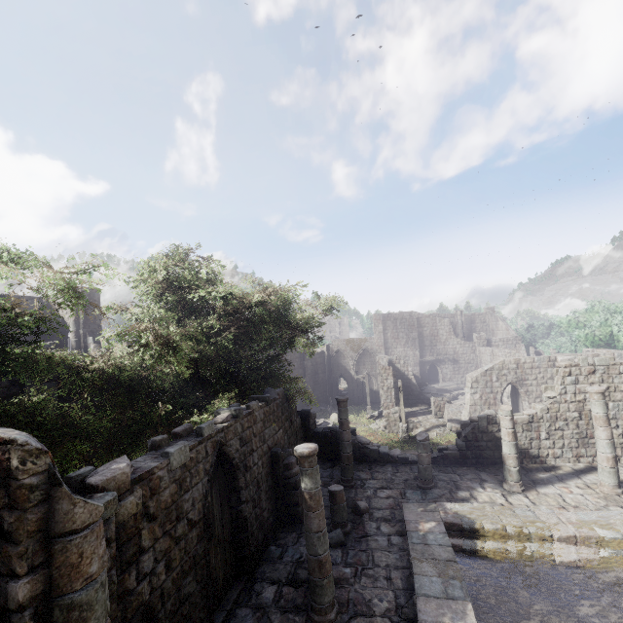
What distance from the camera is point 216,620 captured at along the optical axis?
7.62 metres

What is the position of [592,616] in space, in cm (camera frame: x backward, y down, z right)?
(-745, 730, 672)

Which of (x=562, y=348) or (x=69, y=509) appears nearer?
(x=69, y=509)

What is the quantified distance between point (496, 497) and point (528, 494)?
134 centimetres

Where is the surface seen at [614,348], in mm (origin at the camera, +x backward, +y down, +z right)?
(-33375, 3911, 32488)

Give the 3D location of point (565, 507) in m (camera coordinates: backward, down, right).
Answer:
(-11.46, 7.22, 9.33)

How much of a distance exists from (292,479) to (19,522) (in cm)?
957

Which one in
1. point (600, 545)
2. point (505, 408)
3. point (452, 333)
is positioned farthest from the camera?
point (452, 333)

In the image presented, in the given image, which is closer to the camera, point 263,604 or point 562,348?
point 263,604

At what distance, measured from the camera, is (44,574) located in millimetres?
3678

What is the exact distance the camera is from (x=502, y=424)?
1302cm

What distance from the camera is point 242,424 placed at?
9.93m

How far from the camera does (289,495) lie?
11789 millimetres

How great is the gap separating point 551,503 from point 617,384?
7.05 m

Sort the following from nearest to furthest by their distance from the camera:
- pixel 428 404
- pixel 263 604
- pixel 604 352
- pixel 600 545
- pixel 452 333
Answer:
pixel 263 604 → pixel 600 545 → pixel 604 352 → pixel 428 404 → pixel 452 333

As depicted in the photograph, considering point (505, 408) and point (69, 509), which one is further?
point (505, 408)

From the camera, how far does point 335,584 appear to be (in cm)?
852

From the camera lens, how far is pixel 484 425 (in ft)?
50.8

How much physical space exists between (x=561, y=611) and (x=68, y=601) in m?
10.5

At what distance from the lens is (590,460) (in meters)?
14.5

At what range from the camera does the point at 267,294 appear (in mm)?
11930

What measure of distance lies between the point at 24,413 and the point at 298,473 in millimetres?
9246

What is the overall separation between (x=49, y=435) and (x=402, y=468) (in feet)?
47.8
